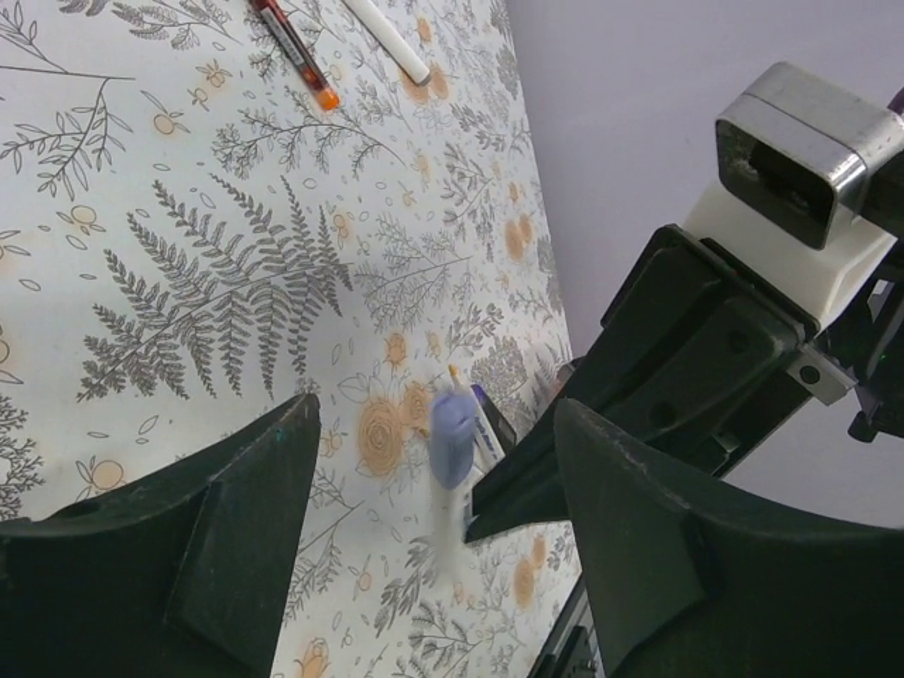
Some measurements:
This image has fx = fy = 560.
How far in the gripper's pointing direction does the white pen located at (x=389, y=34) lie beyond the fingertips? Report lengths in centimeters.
31.5
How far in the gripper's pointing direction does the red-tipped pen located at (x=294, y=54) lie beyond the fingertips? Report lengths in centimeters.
22.1
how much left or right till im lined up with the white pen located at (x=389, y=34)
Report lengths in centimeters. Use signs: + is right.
-3.6
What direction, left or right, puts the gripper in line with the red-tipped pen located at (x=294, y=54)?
left
